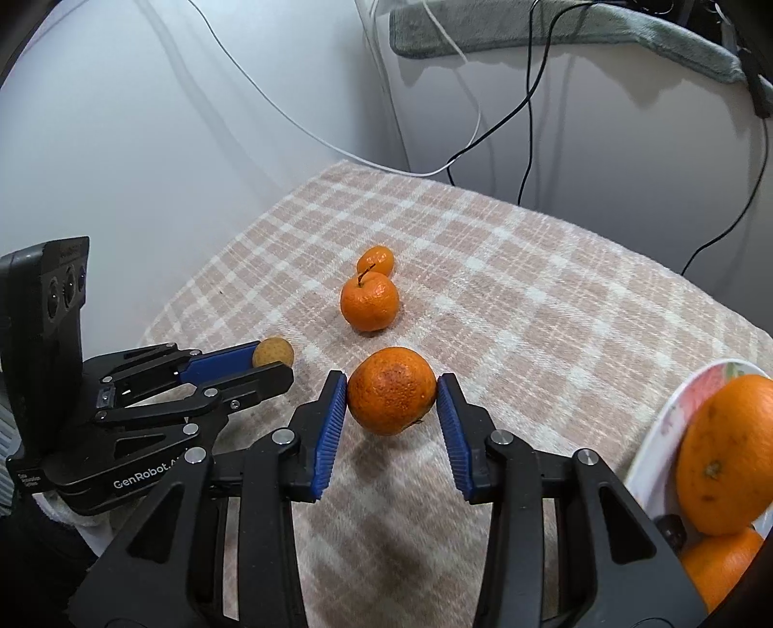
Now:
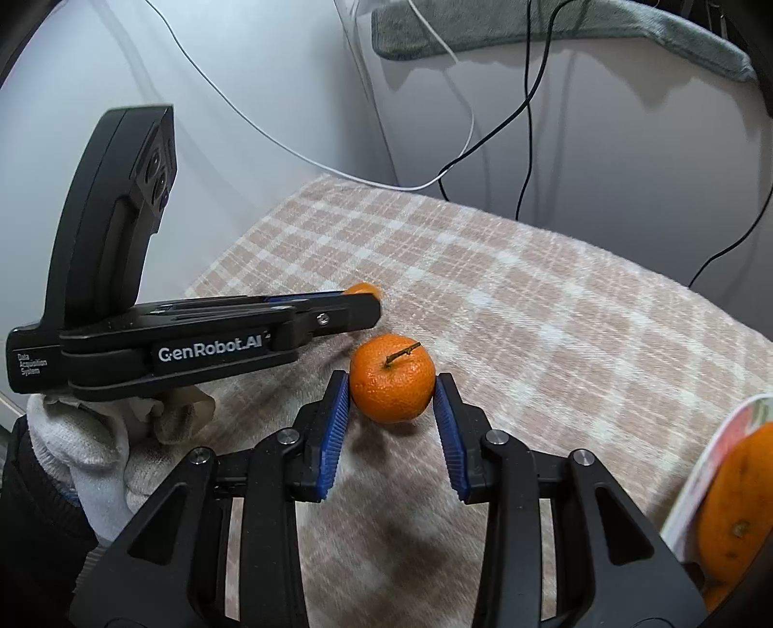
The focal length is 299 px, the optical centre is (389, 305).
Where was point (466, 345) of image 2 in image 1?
[463, 300]
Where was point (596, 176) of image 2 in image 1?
[592, 168]
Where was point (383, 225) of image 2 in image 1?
[396, 204]
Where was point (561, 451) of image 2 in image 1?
[542, 391]
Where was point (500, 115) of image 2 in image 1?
[505, 110]
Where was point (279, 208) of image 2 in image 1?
[301, 188]
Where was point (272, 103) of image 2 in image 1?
[297, 93]
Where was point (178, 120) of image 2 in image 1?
[209, 102]
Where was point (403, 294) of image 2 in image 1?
[410, 260]
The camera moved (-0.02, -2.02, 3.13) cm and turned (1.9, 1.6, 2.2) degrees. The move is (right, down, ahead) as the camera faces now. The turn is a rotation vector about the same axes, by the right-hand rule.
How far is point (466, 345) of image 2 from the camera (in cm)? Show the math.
Same point in image 1: (463, 300)
Lens distortion: small
Corrected for the turn = (463, 300) rotated by (-1.9, -1.6, -2.2) degrees = (454, 307)
Shift in y = 307 - 345 = -38 px
Pixels from centre = 307 - 305 = 2 px
Depth = (focal length * move down - pixels from centre * move ahead) / shift = (299 * (-2.02) - 2 * 3.13) / (-38) = (-603.98 - 6.26) / (-38) = -610.24 / (-38) = 16.1 cm
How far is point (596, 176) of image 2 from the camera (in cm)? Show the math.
Same point in image 1: (592, 168)
Lens distortion: too large to triangulate
Depth by eye ≈ 24.7 cm
